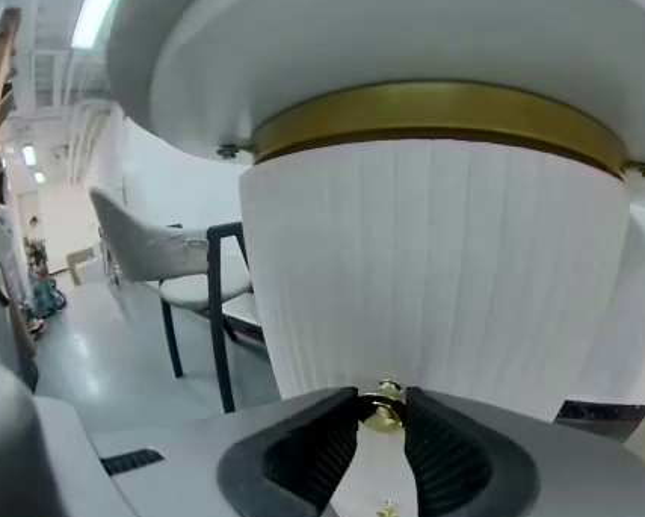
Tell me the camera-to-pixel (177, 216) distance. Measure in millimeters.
1449 mm

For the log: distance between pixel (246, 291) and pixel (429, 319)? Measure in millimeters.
777 mm

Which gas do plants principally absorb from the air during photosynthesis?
Carbon dioxide.

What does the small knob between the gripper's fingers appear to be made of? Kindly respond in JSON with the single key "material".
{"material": "polished, gold-coloured metal, possibly brass"}

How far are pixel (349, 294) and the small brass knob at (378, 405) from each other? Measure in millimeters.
56 mm

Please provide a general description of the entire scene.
A gripper with black fingers is positioned at a small gold-coloured knob on a white piece of furniture with a ribbed, curved front and a gold-coloured band beneath its top. To the left, a pale upholstered chair with dark legs stands on a smooth grey floor. Beyond it, a white-walled room with ceiling lights extends into a cluttered background.

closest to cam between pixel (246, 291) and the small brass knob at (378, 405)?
the small brass knob at (378, 405)

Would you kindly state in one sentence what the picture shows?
The picture shows a close view of a gripper at a knob on a white, ribbed piece of furniture, with a chair and a bright room visible to the left.

